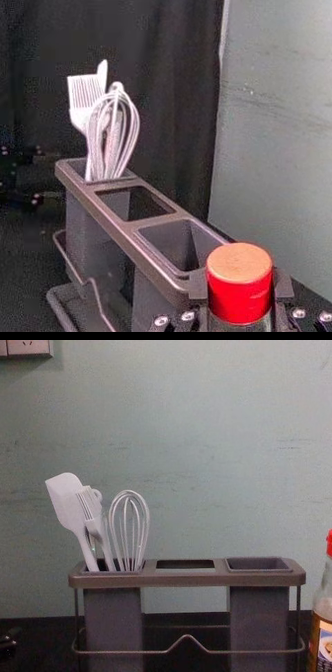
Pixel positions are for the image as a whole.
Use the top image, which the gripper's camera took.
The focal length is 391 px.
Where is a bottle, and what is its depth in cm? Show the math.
Position in the image: (240, 283)
Edges: (210, 306), (271, 302)
Size in pixels = sqrt((271 - 210)**2 + (306 - 302)**2) = 61 px
Physical size ~ 2.3 cm
Depth = focal length * physical size / size in pixels = 391 * 2.3 / 61 = 14.7 cm
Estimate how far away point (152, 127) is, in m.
1.026
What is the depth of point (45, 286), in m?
0.441
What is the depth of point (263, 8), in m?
0.891
